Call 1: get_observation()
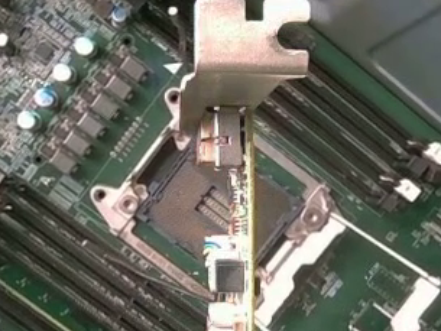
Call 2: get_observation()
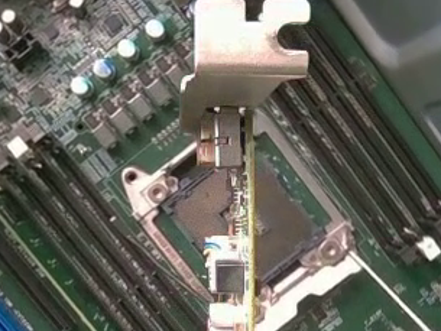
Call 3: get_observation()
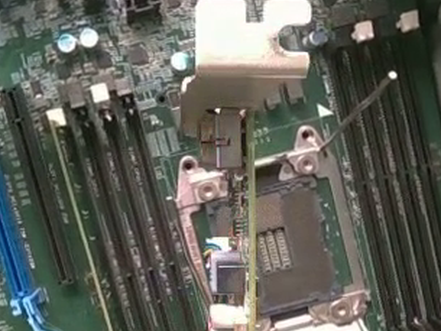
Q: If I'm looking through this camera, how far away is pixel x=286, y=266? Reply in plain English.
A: It's roughly 264 mm from the lens.
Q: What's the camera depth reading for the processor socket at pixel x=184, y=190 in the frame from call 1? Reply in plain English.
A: 260 mm, roughly.
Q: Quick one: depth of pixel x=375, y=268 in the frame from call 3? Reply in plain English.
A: About 268 mm.
